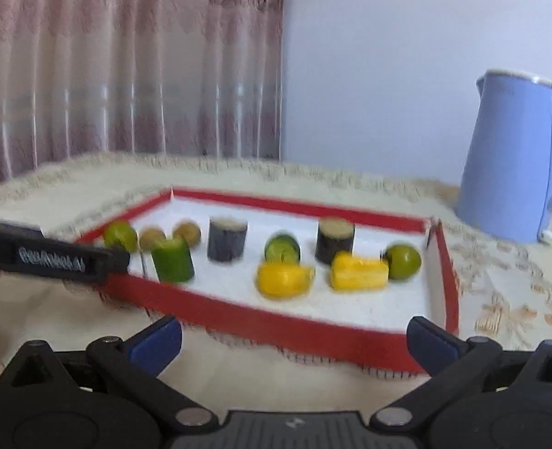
Which one is less deep in the scene, the point at (263, 156) or the point at (506, 24)?

That's the point at (506, 24).

which one is more distant the point at (541, 15) or the point at (146, 151)

Probably the point at (146, 151).

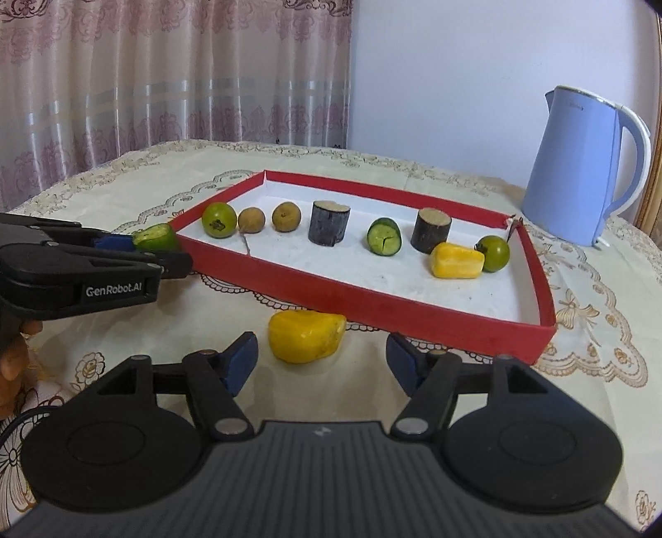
Which one is less deep in the scene, the point at (183, 242) or the point at (482, 111)?

That's the point at (183, 242).

which one is more distant the point at (61, 263) or the point at (219, 222)

Probably the point at (219, 222).

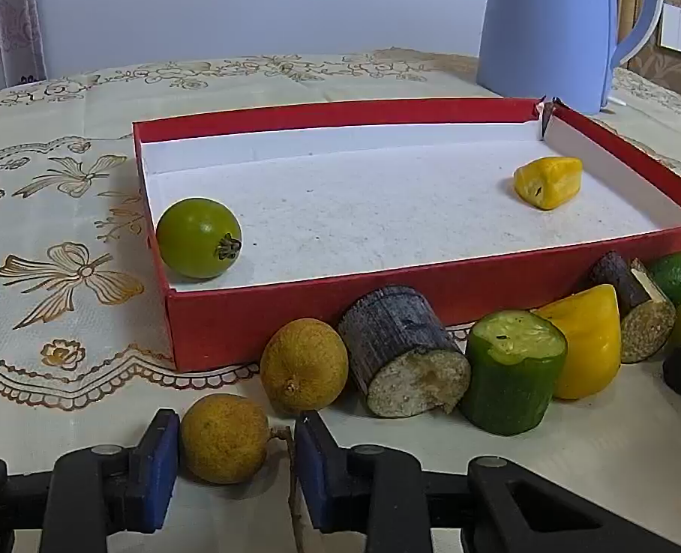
Which one is less deep in the scene, the point at (325, 26) or the point at (660, 506)?

That's the point at (660, 506).

which one is more distant the point at (331, 512) or the point at (224, 369)

Probably the point at (224, 369).

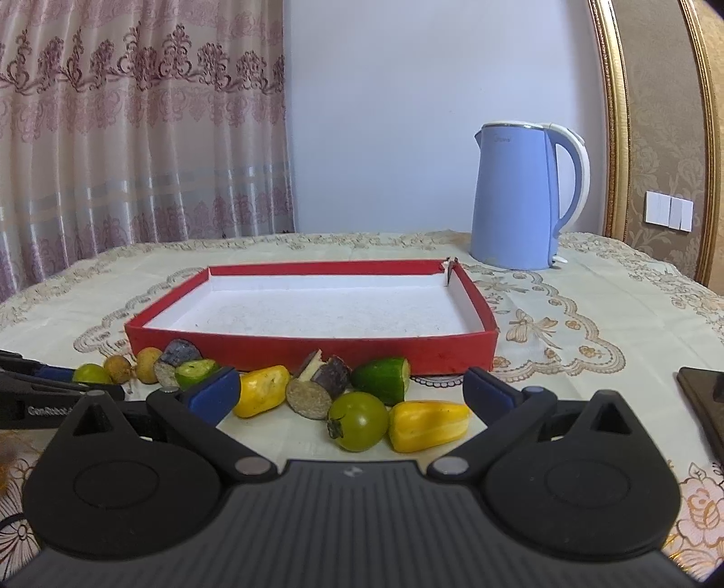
Which one is less deep in the scene, the point at (141, 232) or the point at (82, 357)?

That's the point at (82, 357).

which one is more distant the point at (519, 399) or the point at (236, 346)

Probably the point at (236, 346).

